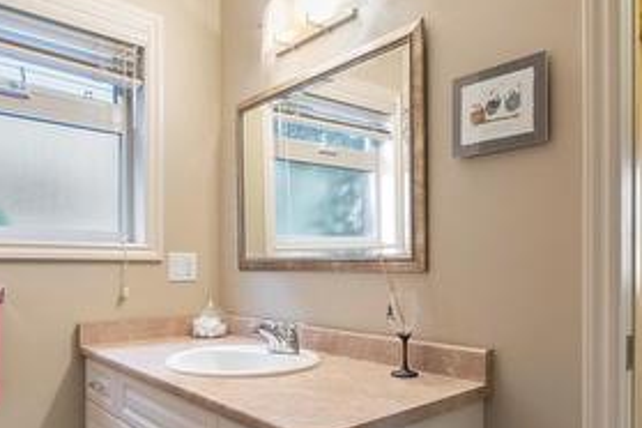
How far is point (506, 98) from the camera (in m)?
1.250
